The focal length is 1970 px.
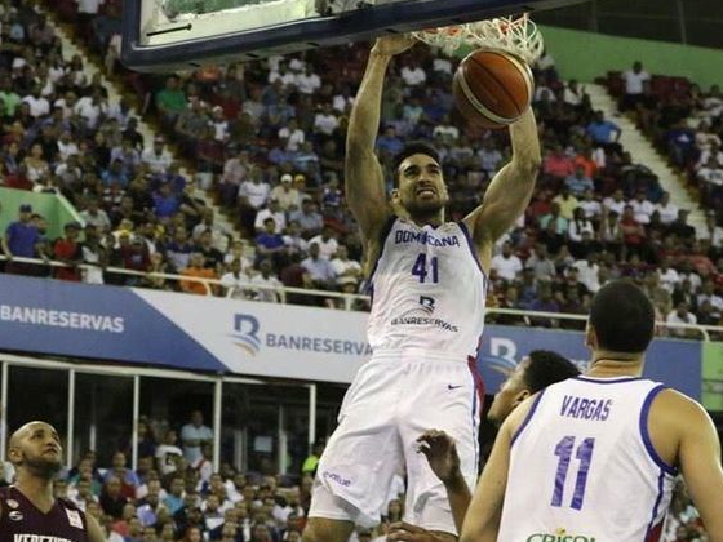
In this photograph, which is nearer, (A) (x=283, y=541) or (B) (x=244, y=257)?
(A) (x=283, y=541)

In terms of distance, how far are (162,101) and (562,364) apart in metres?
19.7

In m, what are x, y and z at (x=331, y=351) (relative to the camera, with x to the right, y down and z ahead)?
(-0.37, 0.97, 23.77)

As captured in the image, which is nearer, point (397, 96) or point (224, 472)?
point (224, 472)

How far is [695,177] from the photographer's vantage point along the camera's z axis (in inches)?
1220

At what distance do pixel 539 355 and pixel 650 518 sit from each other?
56.4 inches

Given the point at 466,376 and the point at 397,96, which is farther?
the point at 397,96

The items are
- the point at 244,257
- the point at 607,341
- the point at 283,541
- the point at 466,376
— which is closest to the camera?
the point at 607,341

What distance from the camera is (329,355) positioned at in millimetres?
23770

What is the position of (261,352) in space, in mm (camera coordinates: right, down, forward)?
(-1188, 974, 23416)

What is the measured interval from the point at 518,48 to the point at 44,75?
16194 mm

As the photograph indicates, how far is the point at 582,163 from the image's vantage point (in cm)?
2929

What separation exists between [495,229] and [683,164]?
22812 millimetres

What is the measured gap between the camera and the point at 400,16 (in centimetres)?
801

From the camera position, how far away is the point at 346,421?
8743 millimetres

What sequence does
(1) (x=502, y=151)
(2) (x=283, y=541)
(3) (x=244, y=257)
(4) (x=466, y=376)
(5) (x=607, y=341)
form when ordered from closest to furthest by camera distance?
1. (5) (x=607, y=341)
2. (4) (x=466, y=376)
3. (2) (x=283, y=541)
4. (3) (x=244, y=257)
5. (1) (x=502, y=151)

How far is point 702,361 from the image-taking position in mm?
26076

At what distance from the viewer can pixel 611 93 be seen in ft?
109

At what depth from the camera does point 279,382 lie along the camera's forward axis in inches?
950

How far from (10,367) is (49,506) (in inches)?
487

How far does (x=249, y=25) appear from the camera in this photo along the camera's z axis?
28.1ft

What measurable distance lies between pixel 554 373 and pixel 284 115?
2023 centimetres

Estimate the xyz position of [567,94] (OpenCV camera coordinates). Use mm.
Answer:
(3283, -2810, 31397)
